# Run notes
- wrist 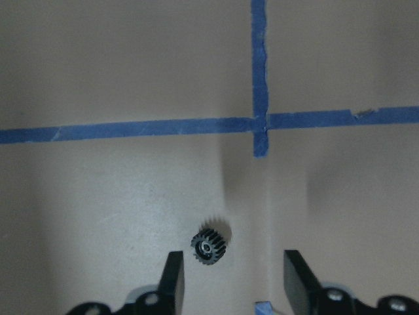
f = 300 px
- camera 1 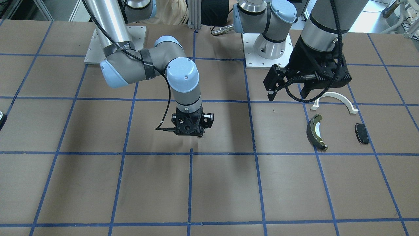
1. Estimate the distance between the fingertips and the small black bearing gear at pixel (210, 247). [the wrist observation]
4.4 cm
